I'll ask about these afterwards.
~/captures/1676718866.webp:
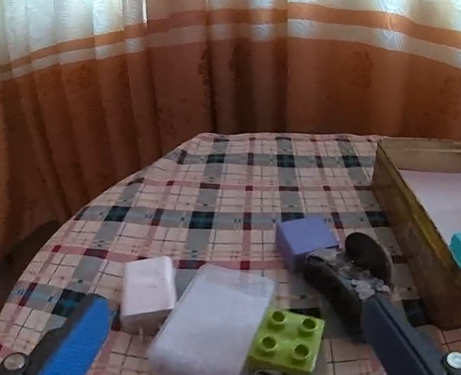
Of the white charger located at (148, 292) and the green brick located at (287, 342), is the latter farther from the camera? No
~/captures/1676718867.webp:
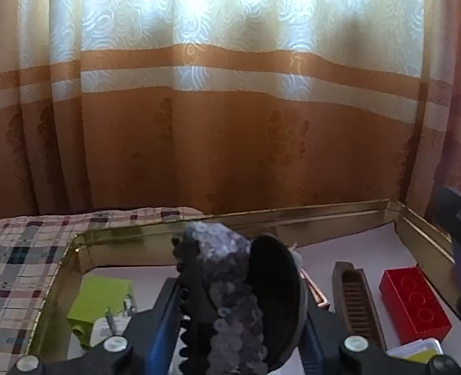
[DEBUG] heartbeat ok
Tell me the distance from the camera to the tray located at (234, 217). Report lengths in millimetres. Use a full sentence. The estimated depth of the tray located at (234, 217) from the camera is 245 mm.
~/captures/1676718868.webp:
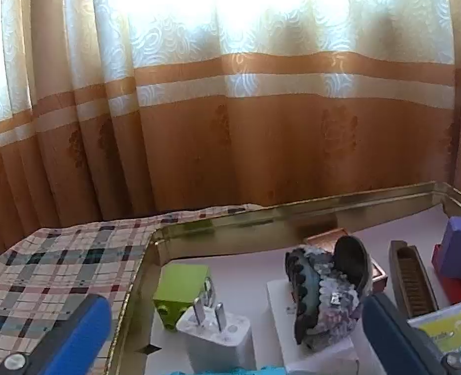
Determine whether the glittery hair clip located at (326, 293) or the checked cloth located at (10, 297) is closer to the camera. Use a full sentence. For the glittery hair clip located at (326, 293) versus the checked cloth located at (10, 297), closer to the camera is the glittery hair clip.
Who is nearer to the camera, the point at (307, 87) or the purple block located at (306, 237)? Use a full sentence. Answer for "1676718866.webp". Of the point at (307, 87) and the purple block located at (306, 237), the one in front from the camera's view is the purple block located at (306, 237).
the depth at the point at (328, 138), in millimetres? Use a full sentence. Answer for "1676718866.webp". The depth of the point at (328, 138) is 397 mm.
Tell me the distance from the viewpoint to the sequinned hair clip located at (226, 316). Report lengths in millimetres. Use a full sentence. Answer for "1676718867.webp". The sequinned hair clip located at (226, 316) appears at a camera distance of 95 mm.
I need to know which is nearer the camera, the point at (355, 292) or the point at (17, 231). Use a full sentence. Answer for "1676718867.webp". Of the two, the point at (355, 292) and the point at (17, 231), the one nearest the camera is the point at (355, 292).
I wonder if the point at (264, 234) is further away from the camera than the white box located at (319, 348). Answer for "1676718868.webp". Yes
